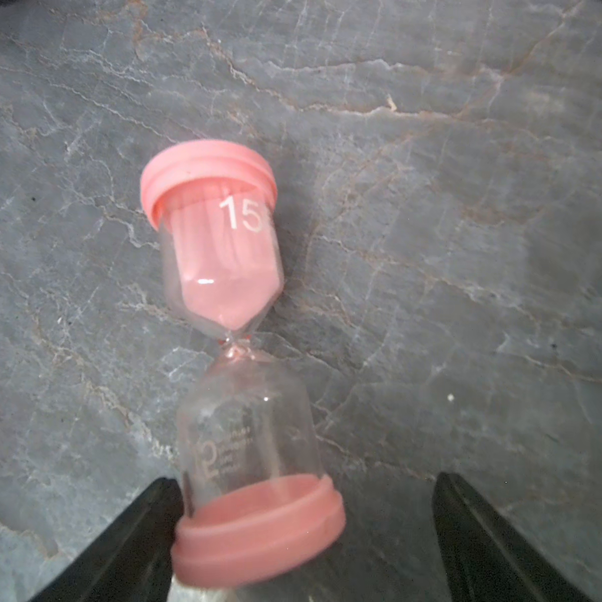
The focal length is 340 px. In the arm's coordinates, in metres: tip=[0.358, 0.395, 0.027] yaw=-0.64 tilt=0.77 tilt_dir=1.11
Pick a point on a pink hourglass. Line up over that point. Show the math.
Pink hourglass: pixel (231, 292)
Spot straight below the gripper: (309, 491)
Gap right in the image ~ -0.022 m
Gap up in the image ~ 0.052 m
Image right, in the arm's axes = (cos(yaw), sin(yaw)) = (cos(-0.64), sin(-0.64)) = (0.802, -0.597)
Image up, in the arm's axes = (-sin(yaw), cos(yaw)) = (0.597, 0.802)
Move = gap right * image right + gap up * image up = -0.022 * (0.802, -0.597) + 0.052 * (0.597, 0.802) = (0.013, 0.055) m
Goal = tip + move = (0.358, 0.395) + (0.013, 0.055) = (0.371, 0.450) m
Distance to move = sqrt(0.013**2 + 0.055**2) = 0.057 m
Lined up to begin with (within 0.02 m)? 0.057 >= 0.02, so no
